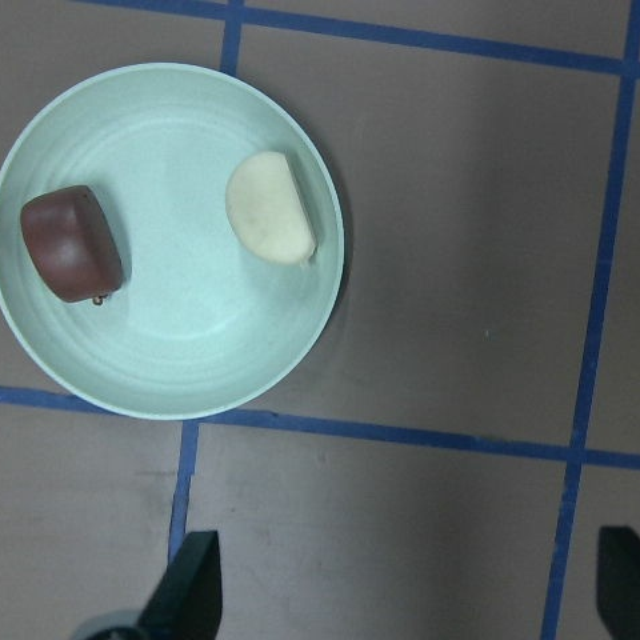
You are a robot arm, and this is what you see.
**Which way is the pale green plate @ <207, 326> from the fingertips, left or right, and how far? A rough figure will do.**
10 cm to the left.

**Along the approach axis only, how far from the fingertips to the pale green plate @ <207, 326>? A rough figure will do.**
22 cm.

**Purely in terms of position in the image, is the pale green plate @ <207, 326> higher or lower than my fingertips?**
Higher.

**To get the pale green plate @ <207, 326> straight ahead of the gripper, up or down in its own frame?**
Up.

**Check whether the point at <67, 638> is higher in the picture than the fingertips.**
No.

